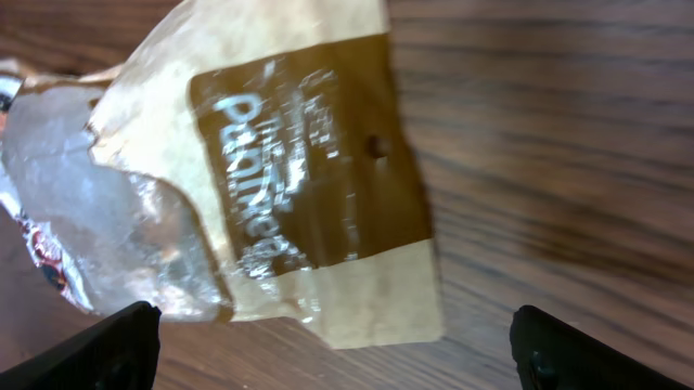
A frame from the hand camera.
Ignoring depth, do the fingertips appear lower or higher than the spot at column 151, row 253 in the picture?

Lower.

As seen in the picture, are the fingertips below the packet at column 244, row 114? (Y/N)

Y.

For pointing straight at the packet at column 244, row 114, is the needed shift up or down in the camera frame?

Up.

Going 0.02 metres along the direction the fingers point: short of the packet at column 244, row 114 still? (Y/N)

Y.

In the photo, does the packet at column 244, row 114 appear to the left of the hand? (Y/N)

Y.

